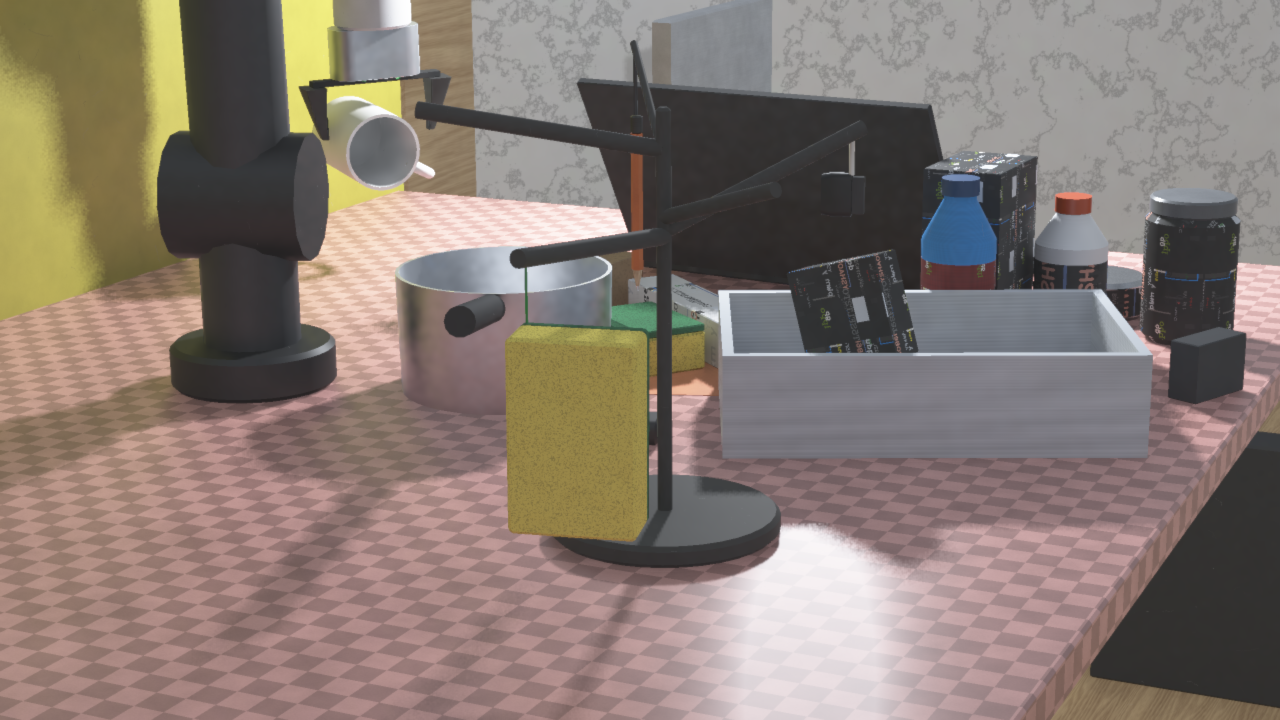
Find the real distance, not the image one, between the jar at x=1189, y=263 and the pencil at x=636, y=198. (in feet) Answer: 1.8
Need the sponge at x=577, y=431's length. (in feet) Answer: 0.4
Which of these two is further from the camera: the sponge at x=577, y=431, the pencil at x=636, y=198? Answer: pencil
For a 0.1 ft opening, is the sponge at x=577, y=431 narrow enough? Answer: Nope.
